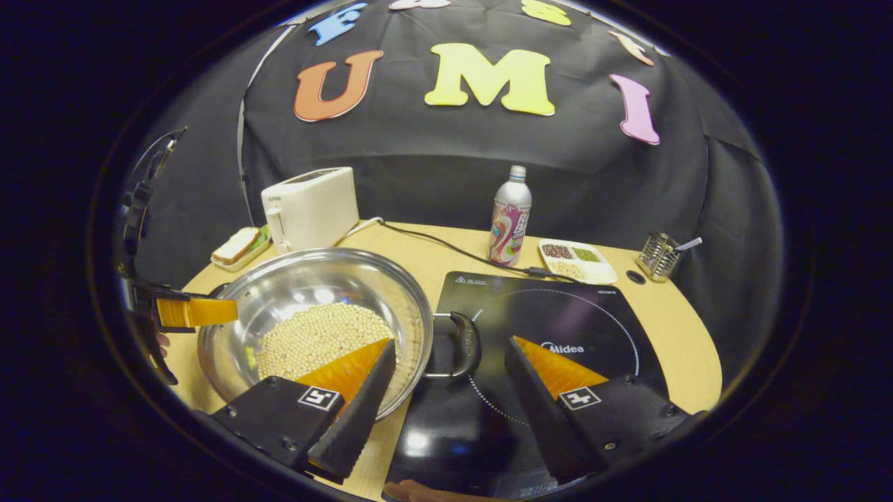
farther from lens, the bottle or the black induction cooktop	The bottle.
width of the bottle in scene	0.06 m.
closer: the pot or the compartment dish	The pot.
